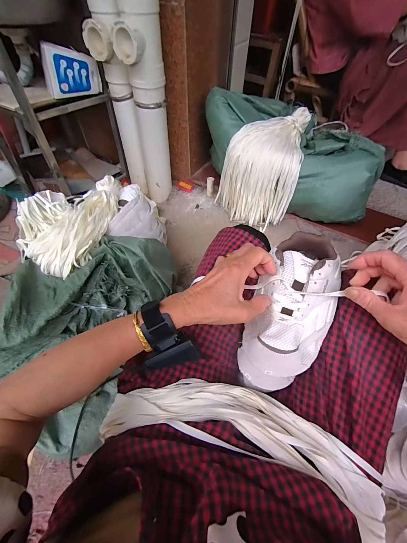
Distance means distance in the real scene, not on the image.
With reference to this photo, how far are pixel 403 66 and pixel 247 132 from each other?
0.666m

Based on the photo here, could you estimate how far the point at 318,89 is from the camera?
1.062 metres

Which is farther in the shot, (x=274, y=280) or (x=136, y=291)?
(x=136, y=291)

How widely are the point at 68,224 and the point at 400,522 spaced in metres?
0.987

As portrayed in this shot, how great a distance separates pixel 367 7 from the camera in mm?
784

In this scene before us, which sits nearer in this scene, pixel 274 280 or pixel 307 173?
pixel 274 280

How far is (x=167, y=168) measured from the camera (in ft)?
3.358

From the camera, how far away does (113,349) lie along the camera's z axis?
262 millimetres

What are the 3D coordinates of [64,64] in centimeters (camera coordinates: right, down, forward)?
(-45.9, -68.3, 77.8)

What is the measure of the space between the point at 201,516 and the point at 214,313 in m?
0.174

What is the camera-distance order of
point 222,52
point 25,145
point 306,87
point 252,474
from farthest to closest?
point 25,145
point 306,87
point 222,52
point 252,474

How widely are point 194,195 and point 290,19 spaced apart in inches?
31.52

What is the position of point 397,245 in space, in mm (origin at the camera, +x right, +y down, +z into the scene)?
(534, -72, 648)

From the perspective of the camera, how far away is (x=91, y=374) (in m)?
0.255

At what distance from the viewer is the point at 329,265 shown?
33.8 centimetres

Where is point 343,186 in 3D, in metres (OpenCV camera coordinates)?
(0.462, -0.282, 0.779)

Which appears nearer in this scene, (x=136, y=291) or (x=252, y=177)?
(x=136, y=291)

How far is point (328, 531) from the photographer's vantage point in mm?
219

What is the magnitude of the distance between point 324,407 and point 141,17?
0.977 meters

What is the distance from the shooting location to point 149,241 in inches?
25.14

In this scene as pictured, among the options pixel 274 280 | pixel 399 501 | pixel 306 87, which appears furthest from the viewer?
pixel 306 87

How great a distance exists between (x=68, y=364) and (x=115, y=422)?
0.140m

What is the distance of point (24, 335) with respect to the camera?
1.728 ft
